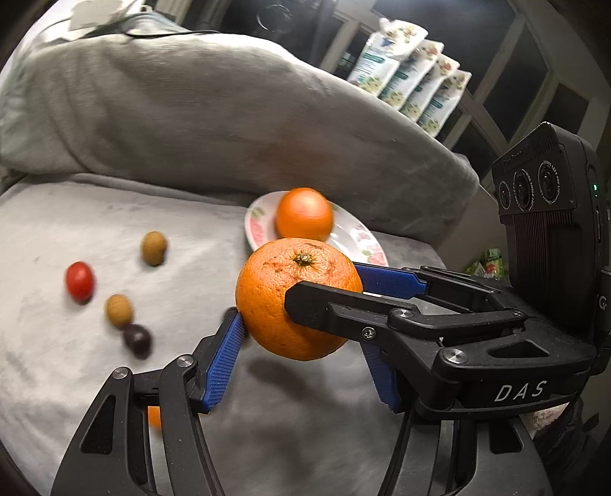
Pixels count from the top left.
Kindly provide the distance between the spot at (122,236) and the spot at (425,409). In centimeters, please.
26.6

Work out whether the spot at (425,409) or the spot at (494,261) is the more distant one.
spot at (494,261)

Which object lies further away from the lens, the spot at (122,236) or the spot at (408,253)?
spot at (408,253)

How far is the spot at (159,82) from where the picture was taken, in centimeters?
15.5

Looking at this photo, is the spot at (419,115) or the spot at (365,365) farther from where the picture was taken?
spot at (419,115)

